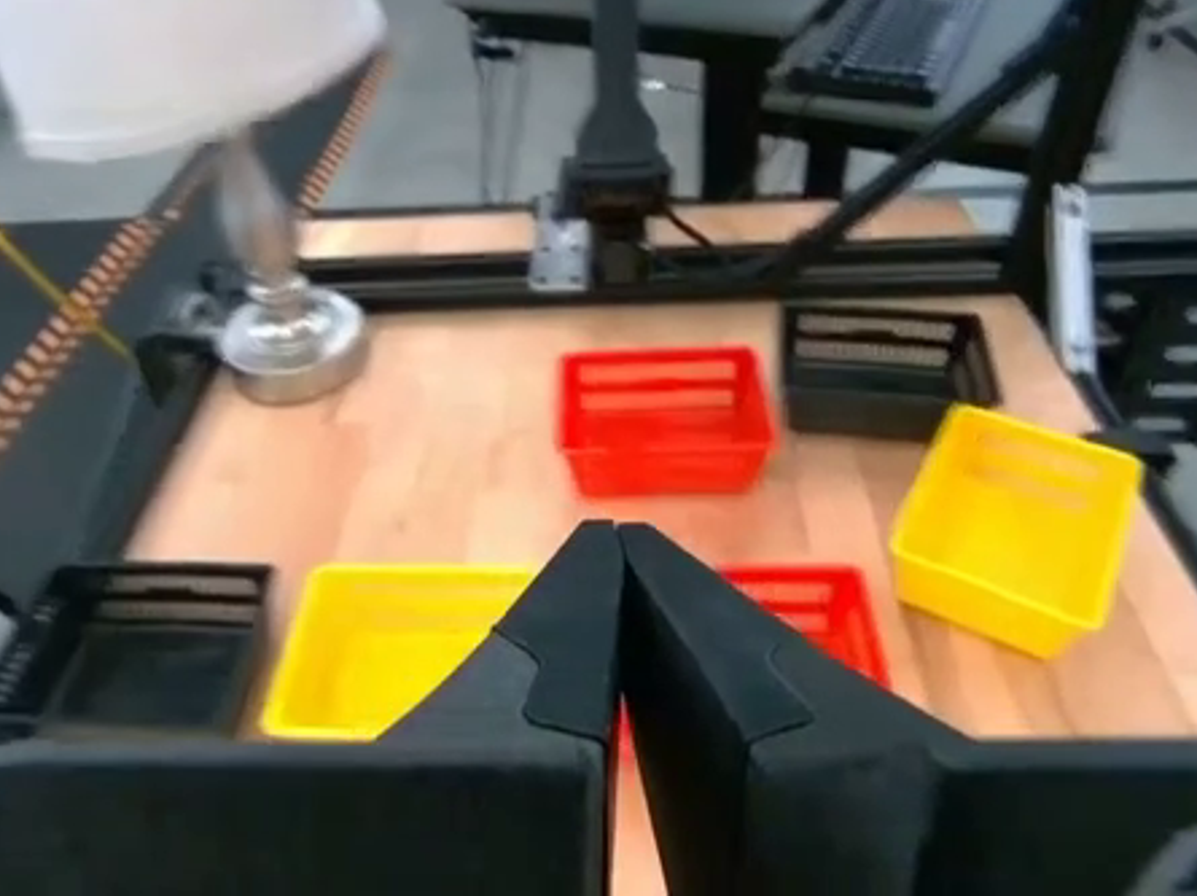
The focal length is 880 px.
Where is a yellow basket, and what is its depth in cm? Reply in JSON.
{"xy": [1015, 517], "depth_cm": 59.0}
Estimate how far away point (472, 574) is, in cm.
52.3
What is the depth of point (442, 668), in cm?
53.3
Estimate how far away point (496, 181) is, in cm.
261.1
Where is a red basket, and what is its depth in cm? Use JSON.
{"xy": [668, 423], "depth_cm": 68.1}
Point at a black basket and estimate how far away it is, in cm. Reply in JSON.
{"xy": [883, 367], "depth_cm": 70.6}
